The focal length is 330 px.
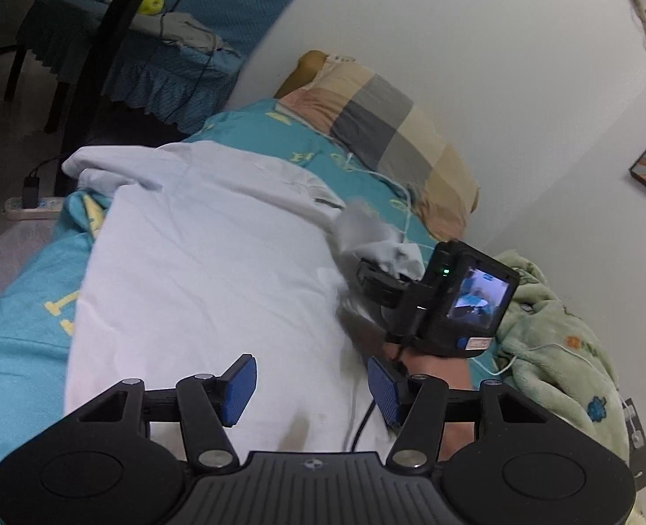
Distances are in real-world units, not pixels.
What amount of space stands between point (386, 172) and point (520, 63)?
0.805m

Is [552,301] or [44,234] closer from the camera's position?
[44,234]

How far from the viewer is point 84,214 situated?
0.249 meters

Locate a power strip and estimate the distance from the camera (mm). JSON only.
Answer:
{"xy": [44, 214], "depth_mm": 586}

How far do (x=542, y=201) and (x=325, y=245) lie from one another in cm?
131.6

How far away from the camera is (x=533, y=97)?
1029 millimetres

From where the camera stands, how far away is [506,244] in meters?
1.335

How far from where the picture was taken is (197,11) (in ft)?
2.890

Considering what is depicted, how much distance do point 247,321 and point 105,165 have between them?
25.2 cm

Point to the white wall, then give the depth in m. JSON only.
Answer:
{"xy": [489, 62], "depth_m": 0.990}

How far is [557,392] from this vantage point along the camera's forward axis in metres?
0.430

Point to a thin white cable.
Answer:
(408, 207)

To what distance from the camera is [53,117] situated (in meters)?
0.725

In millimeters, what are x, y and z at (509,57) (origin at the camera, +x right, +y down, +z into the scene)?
(728, -811, 962)

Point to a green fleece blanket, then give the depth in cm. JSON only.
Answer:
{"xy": [555, 342], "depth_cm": 54.1}

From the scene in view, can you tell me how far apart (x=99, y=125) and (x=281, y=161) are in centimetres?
82.6

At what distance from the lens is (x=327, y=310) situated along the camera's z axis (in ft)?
1.091

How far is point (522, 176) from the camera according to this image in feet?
3.971

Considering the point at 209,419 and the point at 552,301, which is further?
the point at 552,301

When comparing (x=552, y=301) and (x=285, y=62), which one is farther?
(x=285, y=62)

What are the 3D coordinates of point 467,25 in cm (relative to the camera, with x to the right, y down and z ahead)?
(54.5, -89.9, 92.4)

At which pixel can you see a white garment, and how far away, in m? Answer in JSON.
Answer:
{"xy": [204, 258], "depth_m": 0.283}

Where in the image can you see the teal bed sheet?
[9,329]
